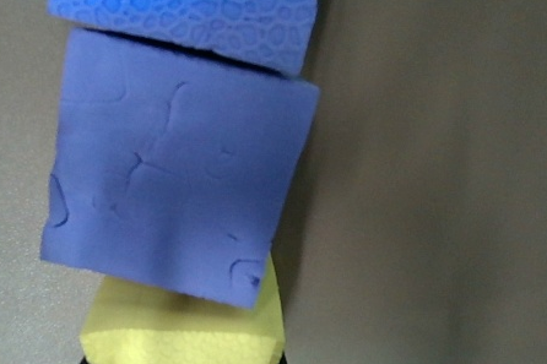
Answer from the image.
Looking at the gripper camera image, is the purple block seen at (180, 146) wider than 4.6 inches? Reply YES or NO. NO
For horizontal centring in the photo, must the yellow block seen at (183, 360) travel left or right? right
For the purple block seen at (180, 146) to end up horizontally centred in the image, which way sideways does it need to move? right
